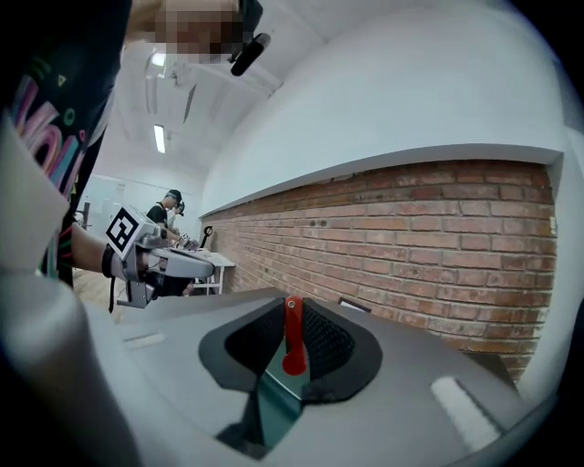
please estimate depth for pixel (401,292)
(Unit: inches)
About 15.8 inches.
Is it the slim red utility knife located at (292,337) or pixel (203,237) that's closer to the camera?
The slim red utility knife located at (292,337), I think.
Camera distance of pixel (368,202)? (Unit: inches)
The depth is 21.3 inches.
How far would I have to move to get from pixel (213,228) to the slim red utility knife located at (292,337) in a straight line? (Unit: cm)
Approximately 283.3 centimeters.
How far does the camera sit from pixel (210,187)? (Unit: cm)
269.7 centimeters or so.
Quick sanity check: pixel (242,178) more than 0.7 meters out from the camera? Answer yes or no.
yes
